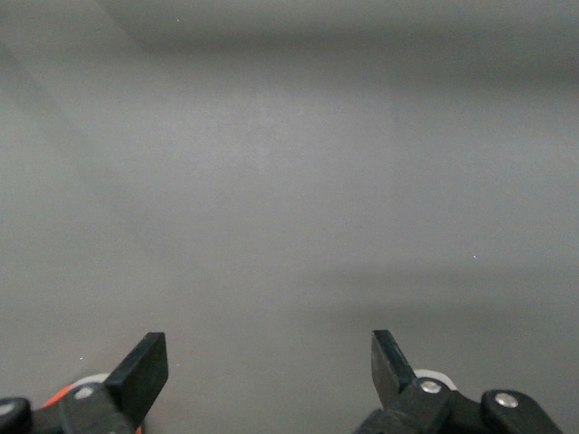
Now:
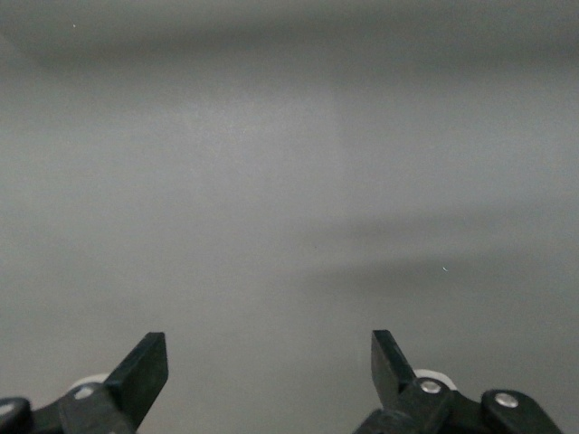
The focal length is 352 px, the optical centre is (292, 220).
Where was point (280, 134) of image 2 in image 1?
[341, 124]
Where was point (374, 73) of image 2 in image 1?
[428, 80]
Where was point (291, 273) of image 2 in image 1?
[337, 248]
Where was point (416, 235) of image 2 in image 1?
[452, 224]
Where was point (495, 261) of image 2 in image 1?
[521, 255]
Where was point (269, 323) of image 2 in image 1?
[312, 292]
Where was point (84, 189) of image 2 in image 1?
[165, 157]
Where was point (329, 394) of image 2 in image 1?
[359, 365]
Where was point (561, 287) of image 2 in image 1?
out of view
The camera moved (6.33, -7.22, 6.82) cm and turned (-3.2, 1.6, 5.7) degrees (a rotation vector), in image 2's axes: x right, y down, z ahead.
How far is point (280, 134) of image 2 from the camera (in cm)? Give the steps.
In image 1: (341, 124)
Lens distortion: small
With the camera's turn undone = (341, 124) rotated by (3.2, -1.6, -5.7) degrees = (321, 99)
Parallax in x = 321 - 280 = 41 px
Pixels from centre = 321 - 292 = 29 px
Depth = (focal length * move right - pixels from centre * move ahead) / parallax = (352 * 6.33 - 29 * 6.82) / 41 = (2228.16 - 197.78) / 41 = 2030.38 / 41 = 49.5 cm
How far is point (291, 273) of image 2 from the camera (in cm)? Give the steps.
In image 1: (337, 248)
Lens distortion: small
With the camera's turn undone = (337, 248) rotated by (3.2, -1.6, -5.7) degrees = (329, 224)
Parallax in y = 224 - 273 = -49 px
Pixels from centre = 224 - 220 = 4 px
Depth = (focal length * move down - pixels from centre * move ahead) / parallax = (352 * (-7.22) - 4 * 6.82) / (-49) = (-2541.44 - 27.28) / (-49) = -2568.72 / (-49) = 52.4 cm
